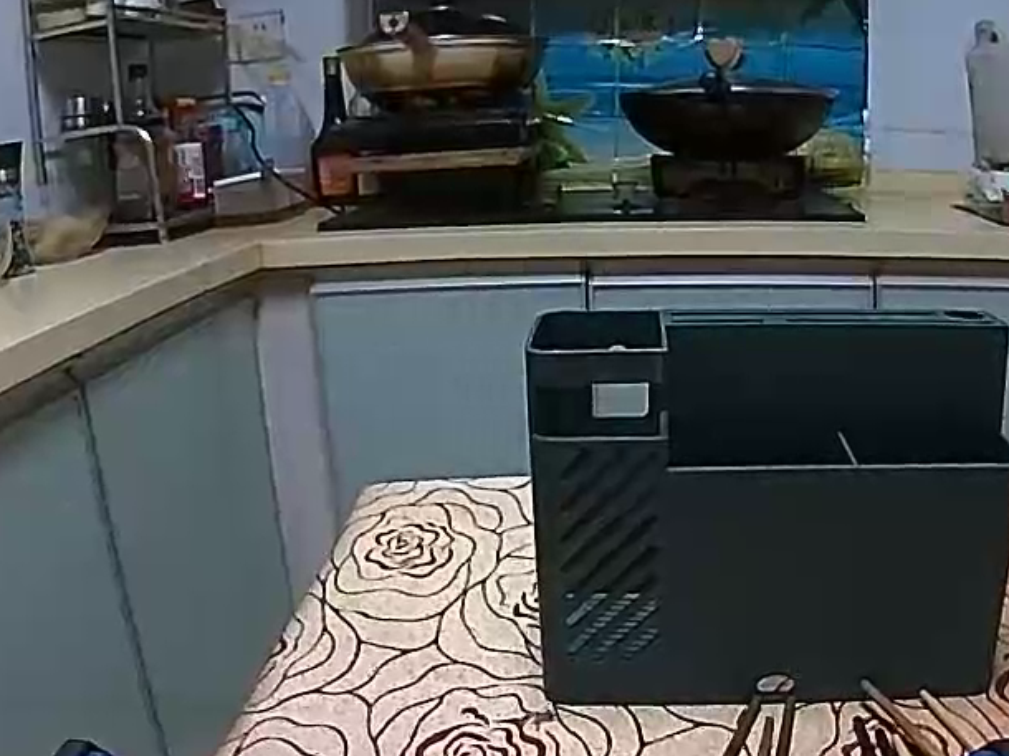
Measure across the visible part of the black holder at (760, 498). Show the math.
Real span ≈ 15.6 cm
Opposite edges: (772, 316), (776, 671)
Span in the image = √((776 − 772)² + (671 − 316)²) = 355 px
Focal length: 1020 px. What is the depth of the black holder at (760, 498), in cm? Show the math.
Depth = focal length × real span ÷ span in the image = 1020 × 15.6 ÷ 355 = 44.8 cm
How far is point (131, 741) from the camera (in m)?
0.997
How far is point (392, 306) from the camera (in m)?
1.316
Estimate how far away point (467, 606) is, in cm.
55.5
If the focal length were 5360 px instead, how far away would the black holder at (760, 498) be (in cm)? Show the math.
Depth = focal length × real span ÷ span in the image = 5360 × 15.6 ÷ 355 = 235.5 cm
